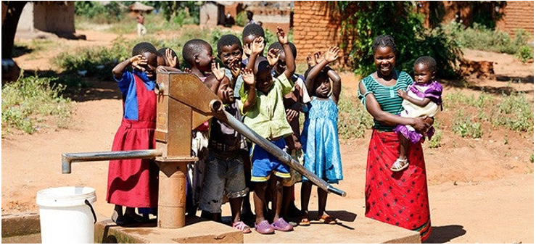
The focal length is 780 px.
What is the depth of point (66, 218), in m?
3.879
